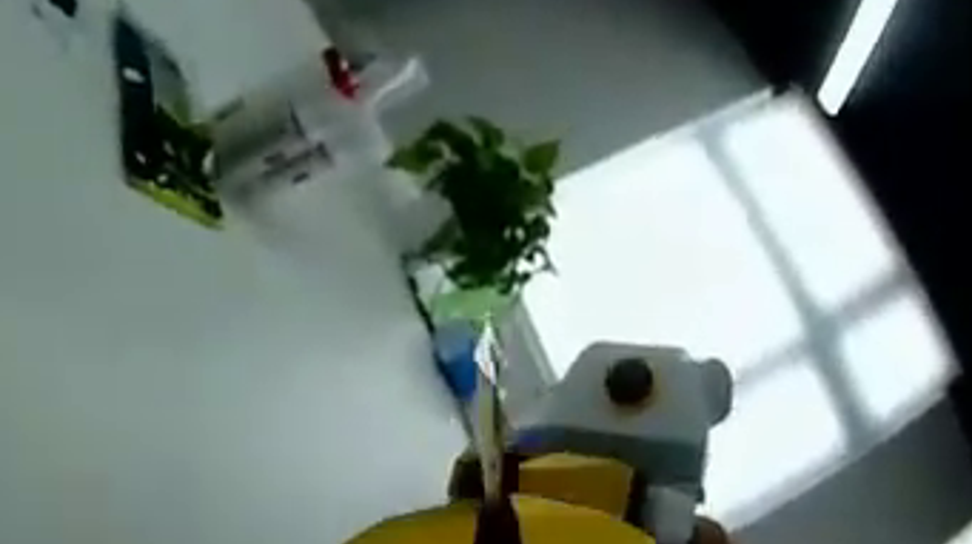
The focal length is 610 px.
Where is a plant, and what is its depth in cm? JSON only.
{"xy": [494, 180], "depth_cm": 118.4}
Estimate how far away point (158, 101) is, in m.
0.38
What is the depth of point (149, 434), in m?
0.24
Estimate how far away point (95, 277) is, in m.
0.25
